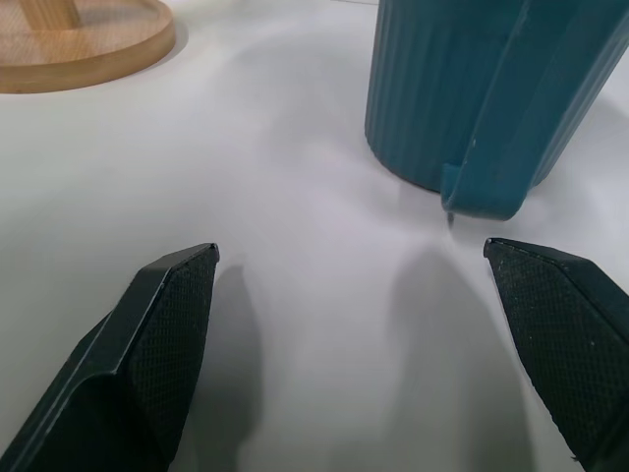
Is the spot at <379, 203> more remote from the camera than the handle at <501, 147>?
Yep
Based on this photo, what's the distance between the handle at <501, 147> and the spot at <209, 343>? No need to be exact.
9 cm
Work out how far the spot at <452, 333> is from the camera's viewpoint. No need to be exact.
10 cm
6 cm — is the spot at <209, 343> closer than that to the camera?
Nope
